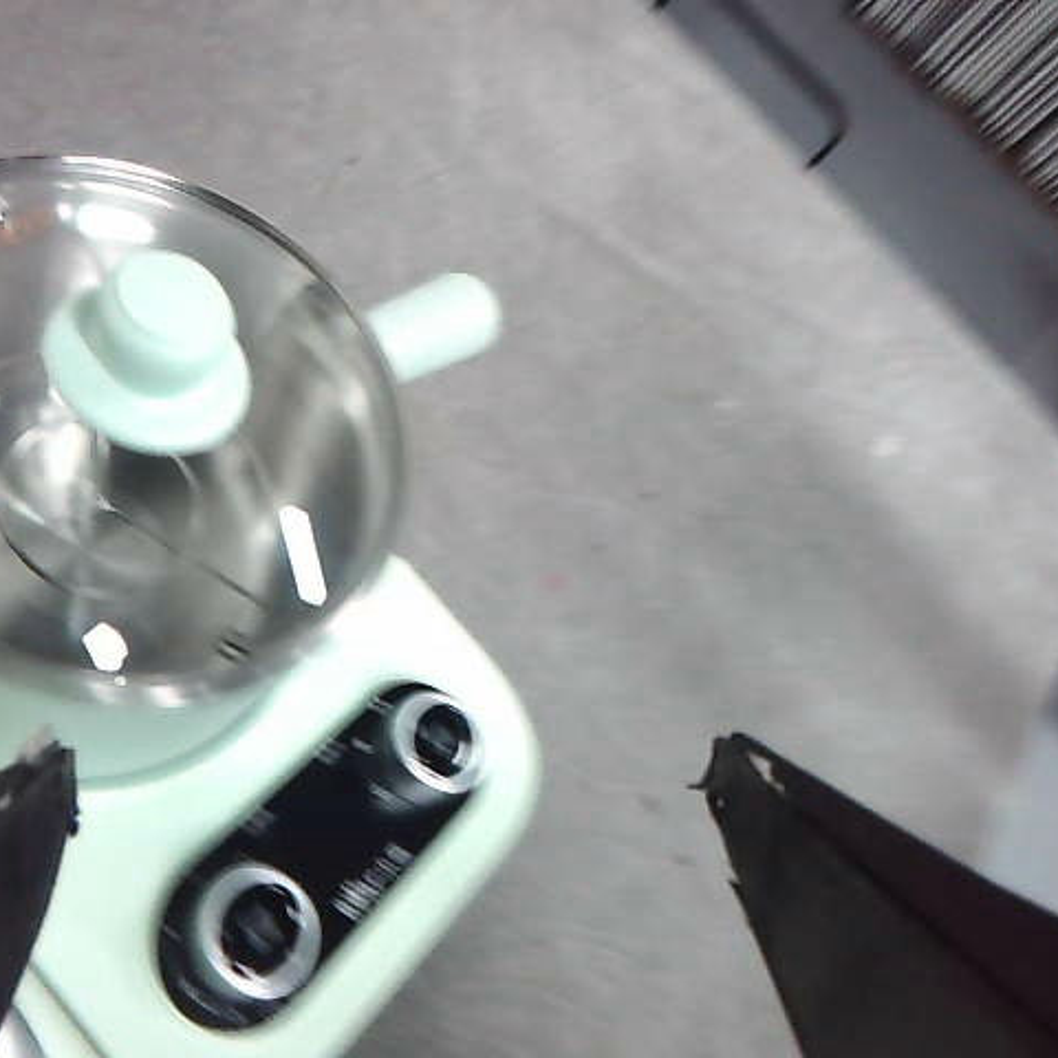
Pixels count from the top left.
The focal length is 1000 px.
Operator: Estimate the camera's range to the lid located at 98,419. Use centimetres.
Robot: About 23.6 centimetres from the camera.
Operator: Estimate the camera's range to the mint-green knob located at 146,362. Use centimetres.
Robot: About 23.2 centimetres from the camera.
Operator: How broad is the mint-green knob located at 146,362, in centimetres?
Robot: roughly 4.4 centimetres
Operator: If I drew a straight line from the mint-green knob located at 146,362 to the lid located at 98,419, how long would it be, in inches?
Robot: 0.7 inches or so.
